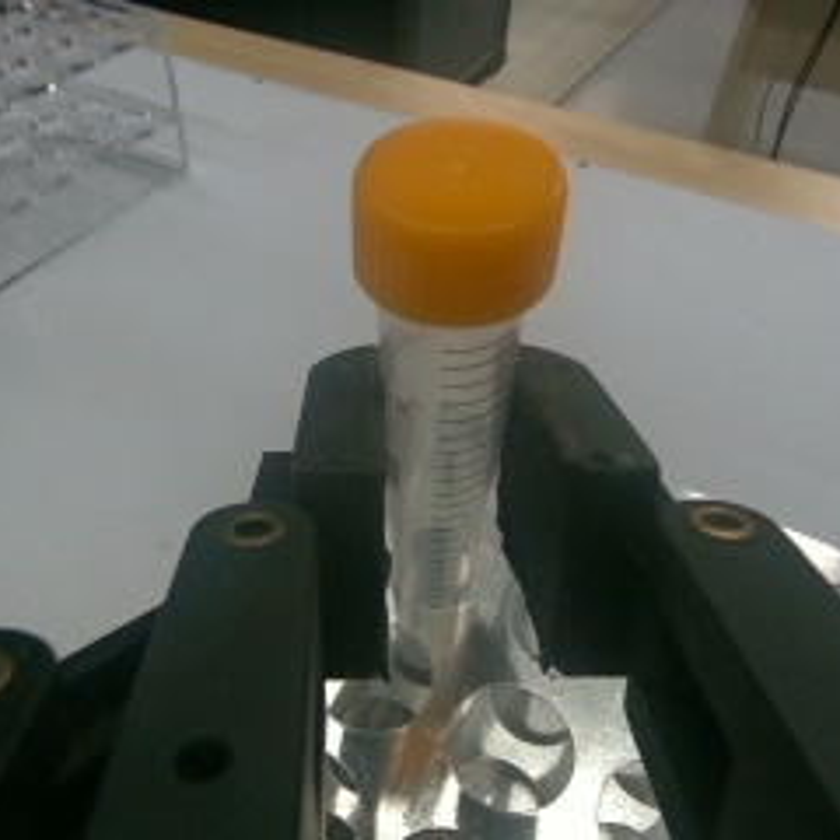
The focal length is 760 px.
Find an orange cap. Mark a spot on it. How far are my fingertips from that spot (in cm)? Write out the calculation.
Where the fingertips would meet: pixel (447, 478), depth ≈ 11.2 cm
Orange cap: pixel (456, 183), depth ≈ 6.5 cm
Forward = object depth - fingertip depth = 6.5 - 11.2 = -4.7 cm
Right of the fingertips ≈ -0.3 cm
Down from the fingertips ≈ -2.9 cm
Total distance = sqrt(forward^2 + right^2 + down^2) = sqrt((-4.7)^2 + (-0.3)^2 + (-2.9)^2) = 5.5 cm
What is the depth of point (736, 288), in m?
0.31
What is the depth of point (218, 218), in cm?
34.2
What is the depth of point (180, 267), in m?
0.32
